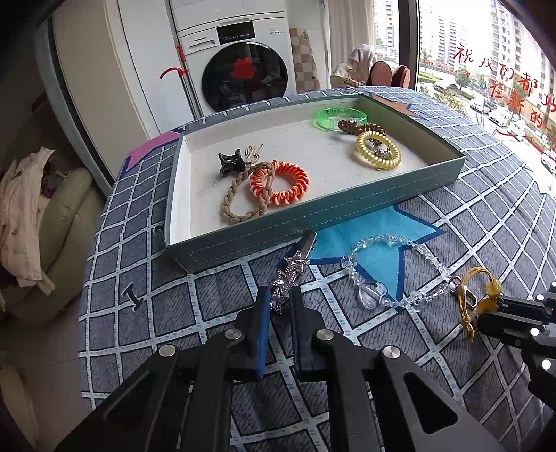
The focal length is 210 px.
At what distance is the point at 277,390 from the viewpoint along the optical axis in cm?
9.7

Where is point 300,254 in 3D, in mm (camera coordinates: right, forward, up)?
(14, 146, -11)

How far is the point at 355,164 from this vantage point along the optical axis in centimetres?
20.5

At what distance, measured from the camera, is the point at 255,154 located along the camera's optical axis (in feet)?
0.766

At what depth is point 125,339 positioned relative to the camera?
0.124 metres

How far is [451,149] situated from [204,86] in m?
1.181

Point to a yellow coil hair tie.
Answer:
(378, 150)

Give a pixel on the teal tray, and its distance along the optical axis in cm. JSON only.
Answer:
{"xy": [313, 223], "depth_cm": 15.1}

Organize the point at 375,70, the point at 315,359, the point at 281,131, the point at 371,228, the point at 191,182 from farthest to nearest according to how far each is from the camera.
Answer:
the point at 375,70
the point at 281,131
the point at 191,182
the point at 371,228
the point at 315,359

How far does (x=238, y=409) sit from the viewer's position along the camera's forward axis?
9.2 cm

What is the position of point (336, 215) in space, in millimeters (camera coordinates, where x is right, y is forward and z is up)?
(41, 152, 17)

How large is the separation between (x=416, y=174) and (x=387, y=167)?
52 millimetres

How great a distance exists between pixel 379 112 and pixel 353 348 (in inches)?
12.79

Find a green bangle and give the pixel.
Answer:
(341, 116)

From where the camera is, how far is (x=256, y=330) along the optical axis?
79mm

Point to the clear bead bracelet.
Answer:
[389, 271]

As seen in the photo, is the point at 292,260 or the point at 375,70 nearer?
the point at 292,260

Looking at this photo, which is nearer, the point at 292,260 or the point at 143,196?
the point at 292,260

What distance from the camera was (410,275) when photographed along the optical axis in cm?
12.8

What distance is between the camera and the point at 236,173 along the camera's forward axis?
0.218m

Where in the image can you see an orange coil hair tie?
(280, 183)

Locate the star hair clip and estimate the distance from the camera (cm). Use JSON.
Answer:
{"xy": [290, 275], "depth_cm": 13.6}

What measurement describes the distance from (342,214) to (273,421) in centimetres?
14.5
